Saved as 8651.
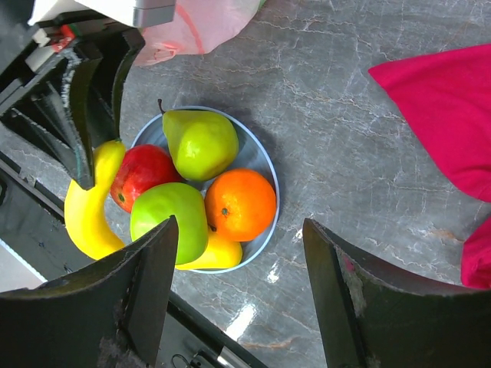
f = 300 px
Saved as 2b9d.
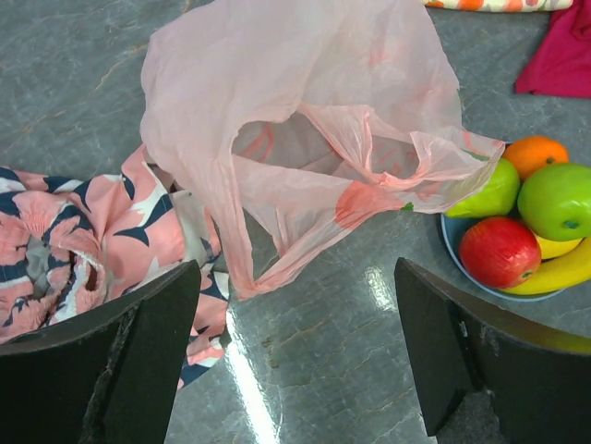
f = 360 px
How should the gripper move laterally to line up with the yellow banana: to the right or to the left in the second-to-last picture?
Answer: left
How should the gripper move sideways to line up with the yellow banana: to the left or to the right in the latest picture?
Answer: right
